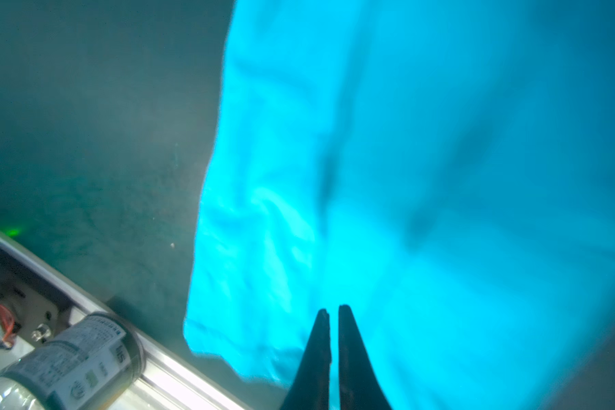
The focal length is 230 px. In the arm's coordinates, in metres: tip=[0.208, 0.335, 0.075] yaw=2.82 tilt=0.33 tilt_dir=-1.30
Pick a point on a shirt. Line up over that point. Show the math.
Shirt: pixel (425, 178)
Spot straight below the gripper: (343, 255)
Gap right in the picture ~ 0.047 m
Gap up in the picture ~ 0.049 m
Picture right, in the arm's axes = (cos(yaw), sin(yaw)) = (cos(2.82), sin(2.82)) = (-0.949, 0.316)
Picture up, in the arm's axes = (-sin(yaw), cos(yaw)) = (-0.316, -0.949)
Move = gap right * picture right + gap up * picture up = 0.047 * (-0.949, 0.316) + 0.049 * (-0.316, -0.949) = (-0.060, -0.032) m
Target = tip + move = (0.208, 0.335) + (-0.060, -0.032) = (0.148, 0.303) m
Distance to move = sqrt((-0.060)**2 + (-0.032)**2) = 0.068 m
Already lined up (within 0.02 m)? 0.068 >= 0.02, so no
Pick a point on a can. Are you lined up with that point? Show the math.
Can: pixel (71, 362)
Spot straight below the gripper: (343, 255)
Gap right in the picture ~ -0.200 m
Gap up in the picture ~ -0.081 m
Picture right, in the arm's axes = (cos(yaw), sin(yaw)) = (cos(2.82), sin(2.82)) = (-0.949, 0.316)
Picture up, in the arm's axes = (-sin(yaw), cos(yaw)) = (-0.316, -0.949)
Move = gap right * picture right + gap up * picture up = -0.200 * (-0.949, 0.316) + (-0.081) * (-0.316, -0.949) = (0.215, 0.014) m
Target = tip + move = (0.208, 0.335) + (0.215, 0.014) = (0.423, 0.349) m
Distance to move = sqrt(0.215**2 + 0.014**2) = 0.215 m
Lined up (within 0.02 m)? 0.215 >= 0.02, so no
